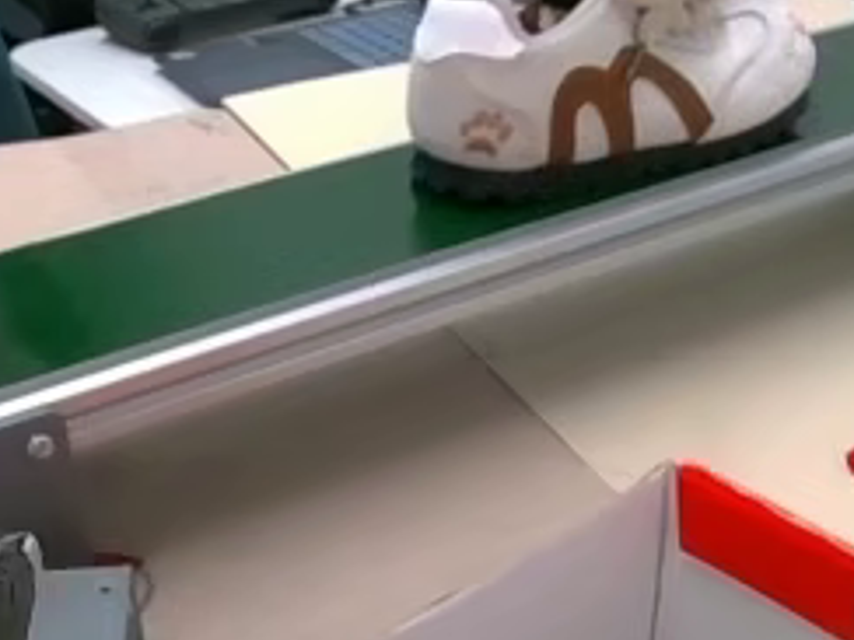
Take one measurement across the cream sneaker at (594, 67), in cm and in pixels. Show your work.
Real size ≈ 14.3 cm
Opposite edges: (411, 104), (803, 26)
Apparent size = √((803 − 411)² + (104 − 26)²) = 400 px
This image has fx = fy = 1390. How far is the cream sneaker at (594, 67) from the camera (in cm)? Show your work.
Distance from the camera = focal length × real size / apparent size = 1390 × 14.3 / 400 = 49.7 cm
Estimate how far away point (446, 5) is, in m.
0.460
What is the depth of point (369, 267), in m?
0.432
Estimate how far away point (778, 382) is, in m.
0.497
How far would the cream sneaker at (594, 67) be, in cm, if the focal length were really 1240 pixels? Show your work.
Distance from the camera = focal length × real size / apparent size = 1240 × 14.3 / 400 = 44.3 cm
